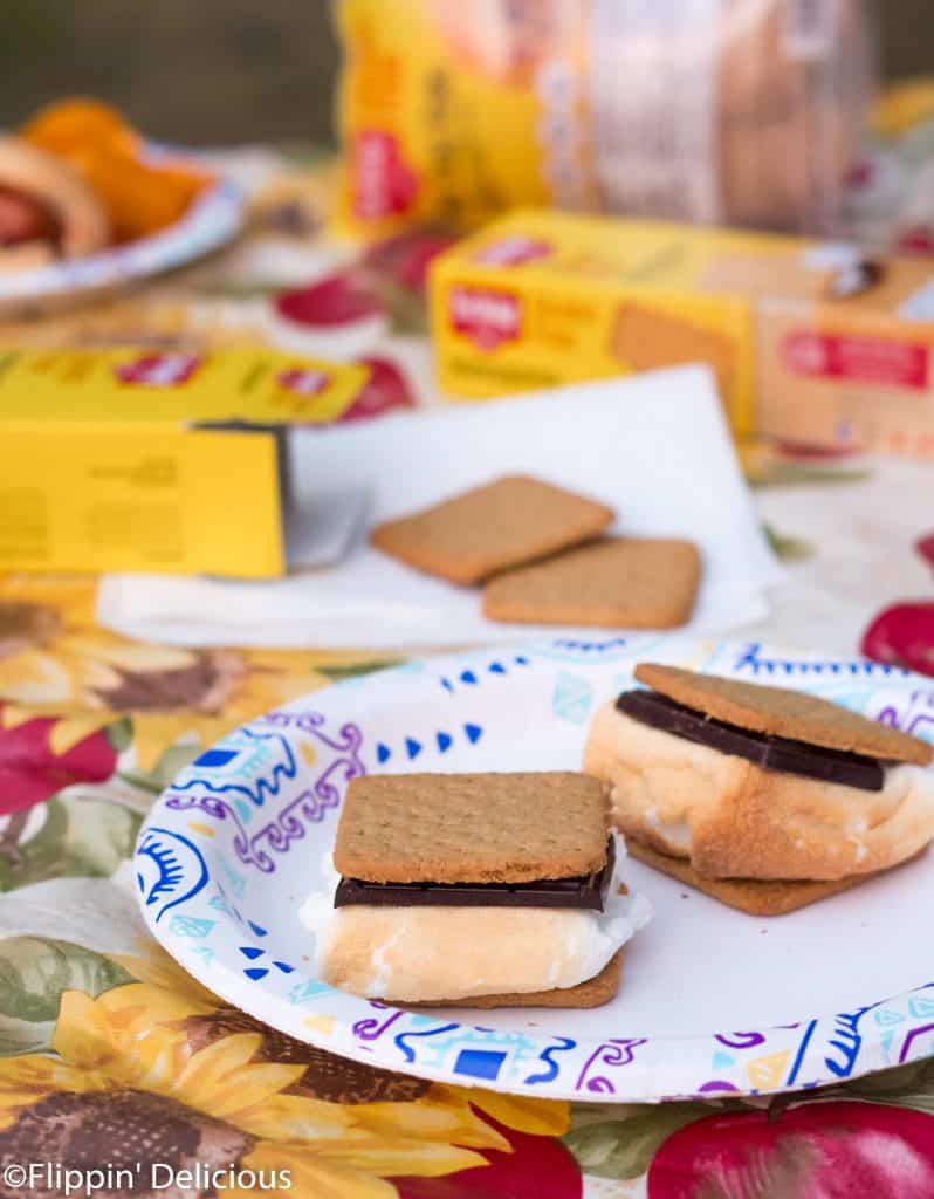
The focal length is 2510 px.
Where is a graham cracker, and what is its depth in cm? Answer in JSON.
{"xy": [472, 829], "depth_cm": 51.5}
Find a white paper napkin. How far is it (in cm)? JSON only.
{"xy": [457, 453], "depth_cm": 78.3}
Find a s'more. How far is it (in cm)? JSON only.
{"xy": [475, 892], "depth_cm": 50.4}
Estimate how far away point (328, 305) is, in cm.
93.2
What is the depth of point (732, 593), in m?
0.695
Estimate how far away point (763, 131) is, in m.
0.891
